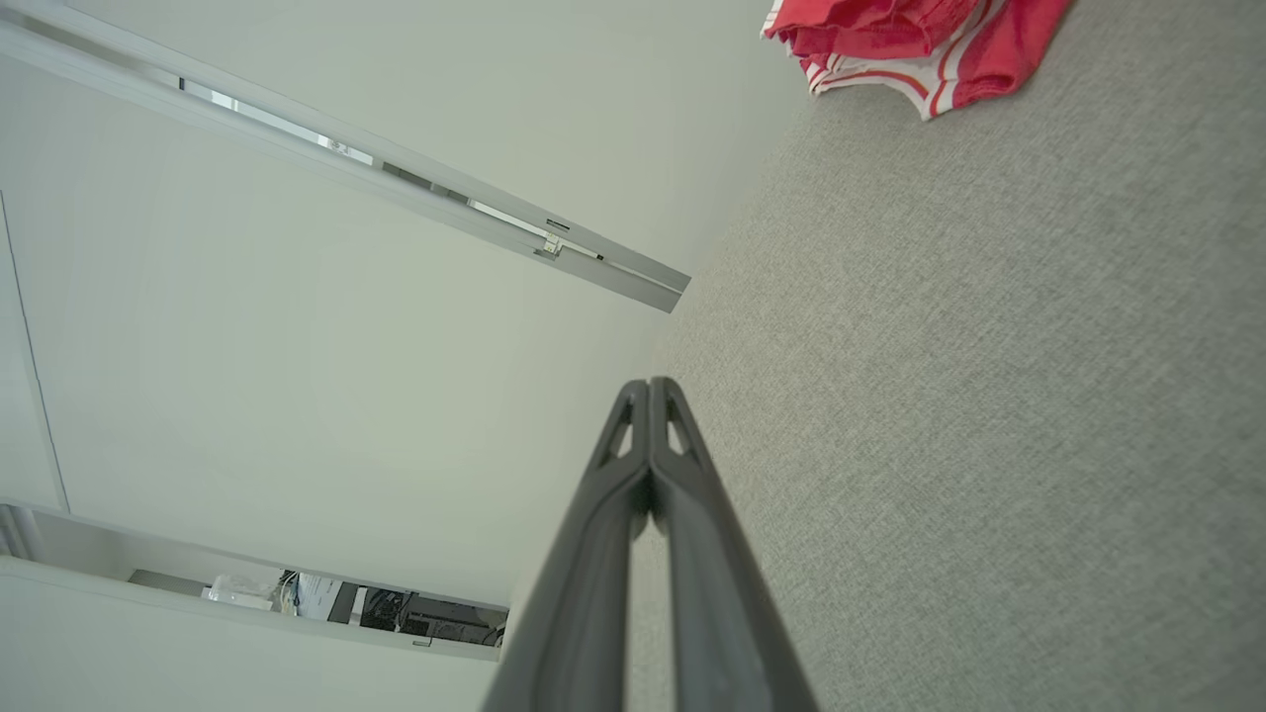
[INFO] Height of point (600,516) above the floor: 14.3 centimetres
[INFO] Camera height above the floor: 17.1 centimetres
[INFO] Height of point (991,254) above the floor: 0.0 centimetres
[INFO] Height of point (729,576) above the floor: 13.0 centimetres
